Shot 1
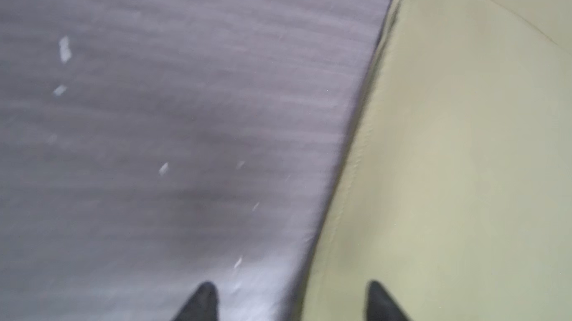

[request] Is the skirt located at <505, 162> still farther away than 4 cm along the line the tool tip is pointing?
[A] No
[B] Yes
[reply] B
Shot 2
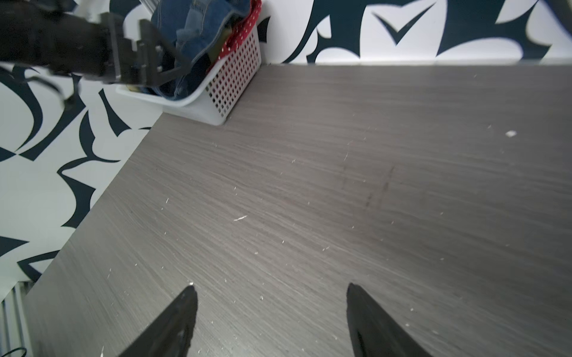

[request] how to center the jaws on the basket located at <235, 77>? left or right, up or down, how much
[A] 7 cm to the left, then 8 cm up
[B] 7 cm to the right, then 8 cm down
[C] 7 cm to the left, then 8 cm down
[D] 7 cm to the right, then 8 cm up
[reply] A
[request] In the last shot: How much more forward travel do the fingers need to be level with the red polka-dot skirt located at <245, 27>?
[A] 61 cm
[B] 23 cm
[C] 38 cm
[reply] C
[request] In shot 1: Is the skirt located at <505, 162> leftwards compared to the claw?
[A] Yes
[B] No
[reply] B
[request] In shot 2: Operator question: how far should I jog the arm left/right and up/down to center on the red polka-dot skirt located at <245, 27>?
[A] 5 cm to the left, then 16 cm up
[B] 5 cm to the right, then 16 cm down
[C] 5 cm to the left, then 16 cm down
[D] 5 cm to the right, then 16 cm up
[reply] A
